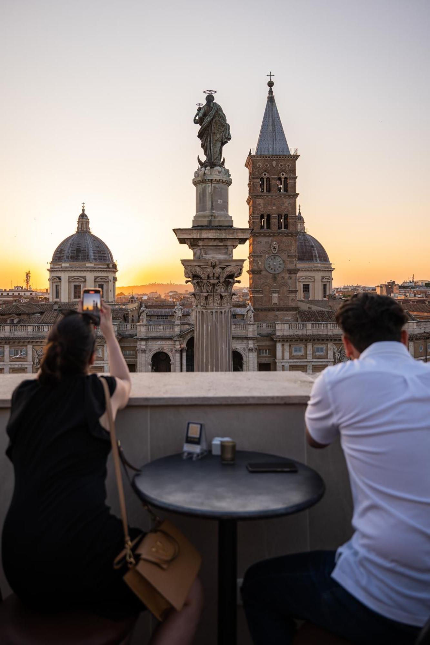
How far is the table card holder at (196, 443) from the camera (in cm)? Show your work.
Edges: (198, 422), (193, 459)
True size ≈ 16.5 cm
Size in the image = √((198 − 193)² + (459 − 422)²) = 37 px
Focal length ≈ 480 px
Depth = focal length × true size / size in the image = 480 × 16.5 / 37 = 214.1 cm
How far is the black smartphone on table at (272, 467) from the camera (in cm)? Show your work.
Edges: (246, 467), (297, 467)
True size ≈ 20.1 cm
Size in the image = 297 − 246 = 51 px
Depth = focal length × true size / size in the image = 480 × 20.1 / 51 = 189.2 cm
